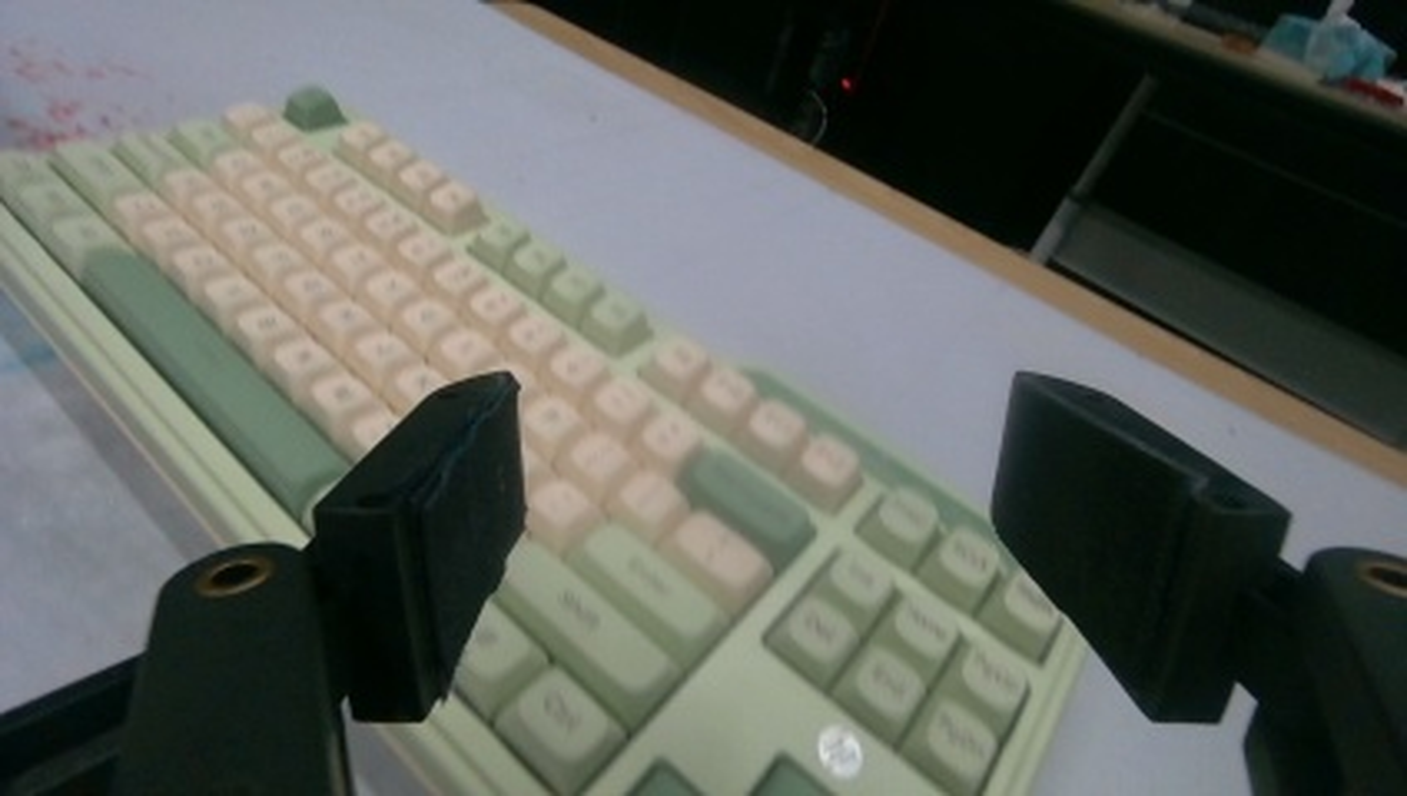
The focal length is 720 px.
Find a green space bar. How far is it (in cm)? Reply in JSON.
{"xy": [280, 446], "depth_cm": 18.1}
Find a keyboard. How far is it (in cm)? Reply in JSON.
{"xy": [768, 628], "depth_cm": 17.8}
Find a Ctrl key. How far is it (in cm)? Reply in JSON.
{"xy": [559, 728], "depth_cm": 14.6}
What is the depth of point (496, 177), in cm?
36.8
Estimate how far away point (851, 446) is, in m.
0.229
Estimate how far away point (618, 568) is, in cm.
17.5
